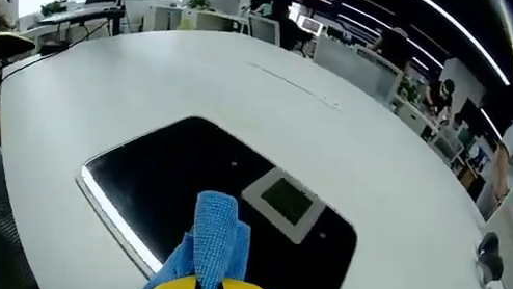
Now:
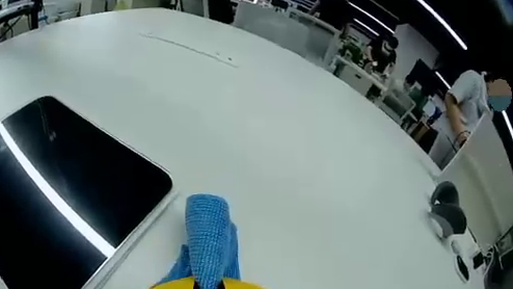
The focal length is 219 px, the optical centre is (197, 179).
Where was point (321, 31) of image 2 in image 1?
[386, 71]
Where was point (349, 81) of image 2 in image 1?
[408, 122]
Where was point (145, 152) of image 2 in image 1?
[324, 201]
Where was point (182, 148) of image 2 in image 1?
[345, 199]
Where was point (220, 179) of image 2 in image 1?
[373, 229]
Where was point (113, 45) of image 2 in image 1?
[229, 70]
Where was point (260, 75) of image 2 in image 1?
[361, 124]
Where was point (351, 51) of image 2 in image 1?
[407, 89]
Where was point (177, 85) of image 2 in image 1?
[314, 131]
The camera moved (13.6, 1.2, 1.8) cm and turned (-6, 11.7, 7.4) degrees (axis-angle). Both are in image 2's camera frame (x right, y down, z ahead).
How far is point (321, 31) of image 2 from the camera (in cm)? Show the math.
In image 1: (386, 71)
Lens distortion: too large to triangulate
Estimated depth ≈ 114.2 cm
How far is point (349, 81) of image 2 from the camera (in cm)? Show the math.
In image 1: (408, 122)
Lens distortion: too large to triangulate
Estimated depth ≈ 192.8 cm
